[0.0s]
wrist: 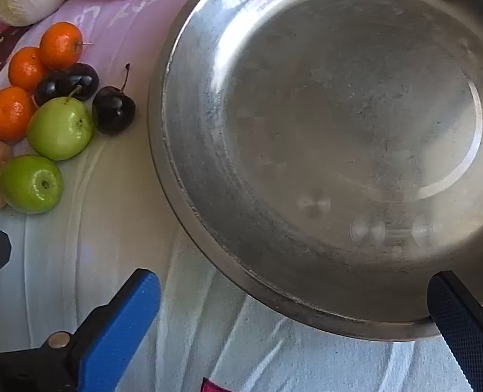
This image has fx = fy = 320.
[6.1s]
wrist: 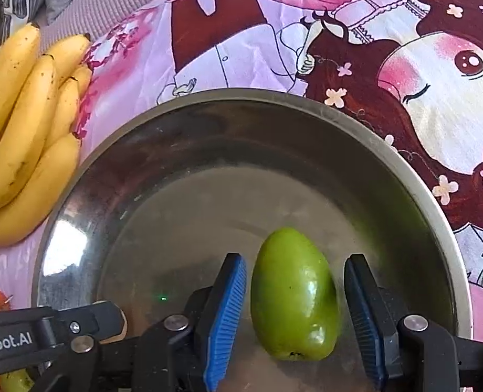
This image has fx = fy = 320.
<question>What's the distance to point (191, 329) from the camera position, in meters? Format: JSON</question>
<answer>{"answer_m": 0.082}</answer>
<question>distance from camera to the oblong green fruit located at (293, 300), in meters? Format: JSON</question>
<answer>{"answer_m": 0.095}</answer>
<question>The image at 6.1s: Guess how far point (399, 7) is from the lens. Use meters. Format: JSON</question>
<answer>{"answer_m": 0.171}</answer>
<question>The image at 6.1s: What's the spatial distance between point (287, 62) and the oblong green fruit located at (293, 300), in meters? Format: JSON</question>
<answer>{"answer_m": 0.155}</answer>
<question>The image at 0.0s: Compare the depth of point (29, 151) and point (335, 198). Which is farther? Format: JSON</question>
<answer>{"answer": "point (29, 151)"}</answer>
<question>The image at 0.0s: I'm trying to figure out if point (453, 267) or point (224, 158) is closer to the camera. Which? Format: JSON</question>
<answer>{"answer": "point (453, 267)"}</answer>
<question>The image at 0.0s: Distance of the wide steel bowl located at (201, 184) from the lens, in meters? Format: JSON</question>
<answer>{"answer_m": 0.141}</answer>
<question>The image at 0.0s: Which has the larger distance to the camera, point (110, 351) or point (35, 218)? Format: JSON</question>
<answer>{"answer": "point (35, 218)"}</answer>
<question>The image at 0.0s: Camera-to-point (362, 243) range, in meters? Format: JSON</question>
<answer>{"answer_m": 0.140}</answer>
